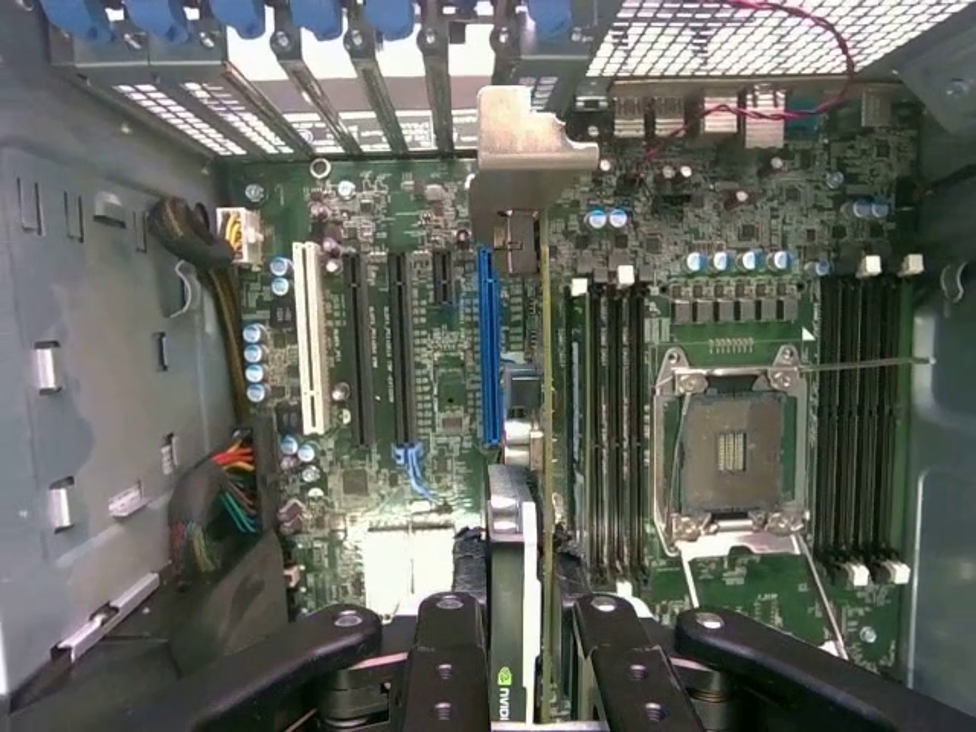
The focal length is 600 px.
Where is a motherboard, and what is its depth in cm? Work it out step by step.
Location: (726, 282)
Edge pixels: (279, 443), (908, 387)
Apparent span = sqrt((908 - 279)**2 + (443 - 387)**2) = 631 px
Actual span ~ 30.4 cm
Depth = focal length * actual span / apparent span = 600 * 30.4 / 631 = 28.9 cm
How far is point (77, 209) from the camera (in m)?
0.175
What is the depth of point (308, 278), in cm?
26.6
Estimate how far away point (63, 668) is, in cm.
15.8
